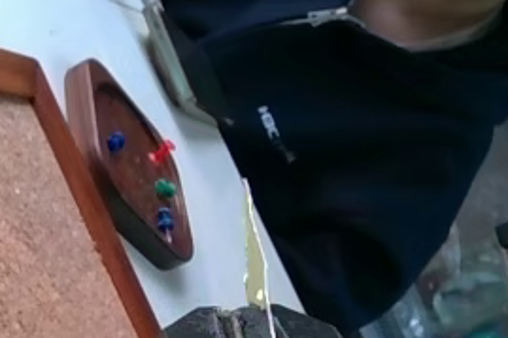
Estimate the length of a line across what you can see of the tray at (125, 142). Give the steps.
True size: about 10.9 cm
Opposite edges: (88, 61), (181, 266)
Size in pixels = sqrt((181 - 88)^2 + (266 - 61)^2) = 225 px
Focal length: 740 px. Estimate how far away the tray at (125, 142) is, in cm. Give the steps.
Depth = focal length * true size / size in pixels = 740 * 10.9 / 225 = 35.8 cm
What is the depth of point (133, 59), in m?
0.485
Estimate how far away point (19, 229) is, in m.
0.234
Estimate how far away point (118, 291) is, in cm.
28.5
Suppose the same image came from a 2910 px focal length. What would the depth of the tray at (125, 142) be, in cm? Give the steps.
Depth = focal length * true size / size in pixels = 2910 * 10.9 / 225 = 141.0 cm
